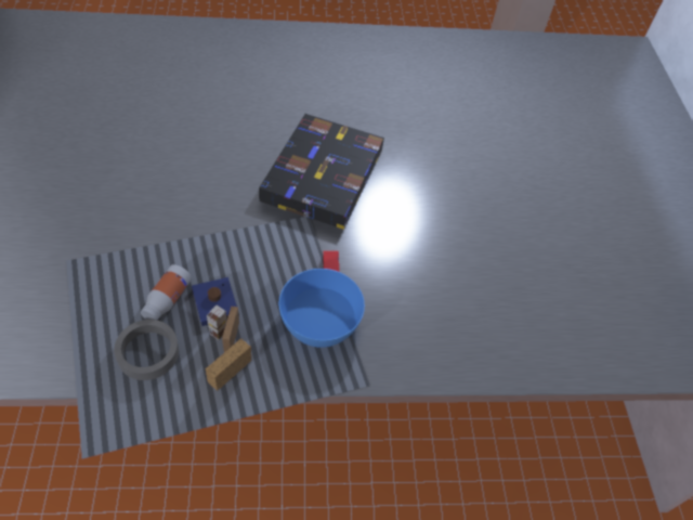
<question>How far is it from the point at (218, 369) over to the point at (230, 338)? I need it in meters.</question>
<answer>0.058 metres</answer>
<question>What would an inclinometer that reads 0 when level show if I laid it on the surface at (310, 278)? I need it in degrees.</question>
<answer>75°</answer>
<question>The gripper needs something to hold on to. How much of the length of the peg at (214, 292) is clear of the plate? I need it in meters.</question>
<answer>0.013 metres</answer>
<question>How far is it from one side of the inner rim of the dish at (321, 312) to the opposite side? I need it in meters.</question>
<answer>0.138 metres</answer>
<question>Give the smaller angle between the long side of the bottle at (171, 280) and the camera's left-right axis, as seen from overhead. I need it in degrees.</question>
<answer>67°</answer>
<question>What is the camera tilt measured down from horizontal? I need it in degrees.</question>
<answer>53°</answer>
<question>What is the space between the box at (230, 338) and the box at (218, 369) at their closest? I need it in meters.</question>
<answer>0.010 metres</answer>
